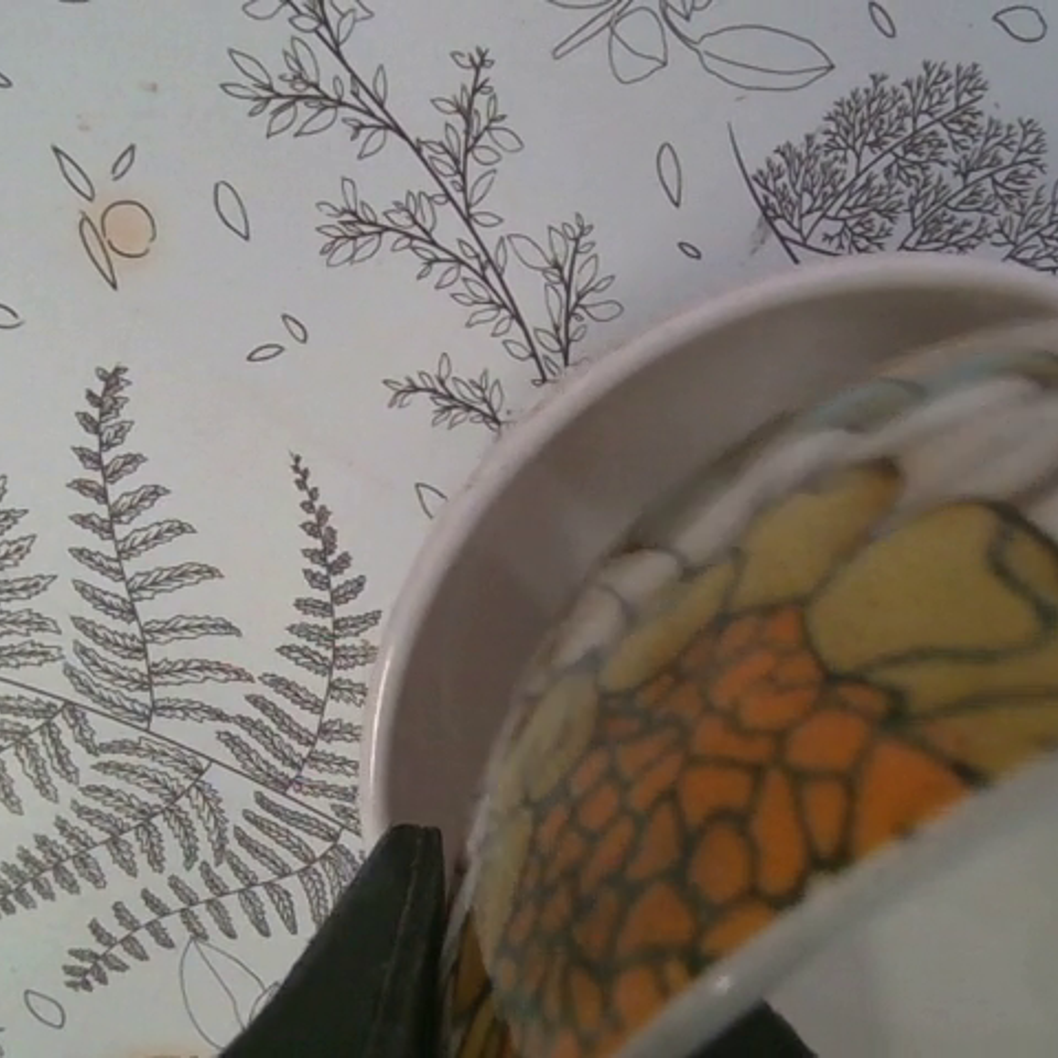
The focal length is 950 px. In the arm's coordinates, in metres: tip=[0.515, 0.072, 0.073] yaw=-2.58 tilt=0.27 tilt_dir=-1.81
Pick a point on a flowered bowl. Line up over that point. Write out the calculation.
Flowered bowl: pixel (1056, 523)
Spot straight below the gripper: (416, 654)
Gap right in the picture ≈ 0.029 m
Gap up in the picture ≈ 0.043 m
Picture right, in the arm's axes = (cos(yaw), sin(yaw)) = (cos(-2.58), sin(-2.58)) = (-0.846, -0.533)
Picture up, in the arm's axes = (-sin(yaw), cos(yaw)) = (0.533, -0.846)
Move = gap right × picture right + gap up × picture up = 0.029 × (-0.846, -0.533) + 0.043 × (0.533, -0.846) = (-0.002, -0.052) m
Target = tip + move = (0.515, 0.072) + (-0.002, -0.052) = (0.513, 0.020) m
Length of the move = √((-0.002)² + (-0.052)²) = 0.052 m
Lined up before moving (within 0.02 m)? 0.052 ≥ 0.02, so no
